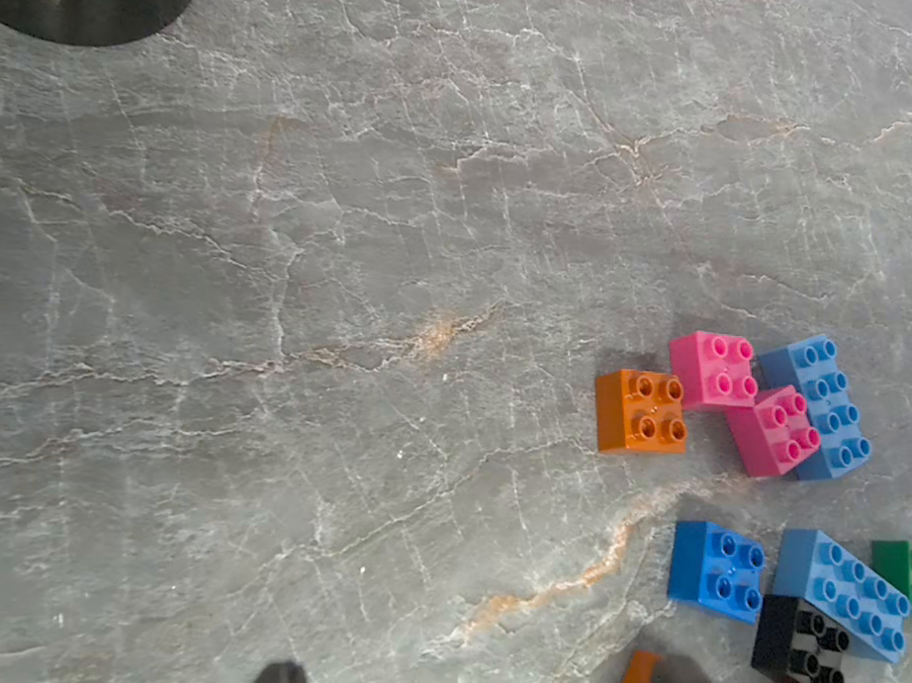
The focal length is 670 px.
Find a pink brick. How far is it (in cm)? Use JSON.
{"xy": [712, 359], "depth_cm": 30.8}
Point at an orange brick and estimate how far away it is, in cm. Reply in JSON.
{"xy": [640, 399], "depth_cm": 28.6}
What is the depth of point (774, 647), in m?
0.30
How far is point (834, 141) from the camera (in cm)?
43.1
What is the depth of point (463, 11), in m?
0.32
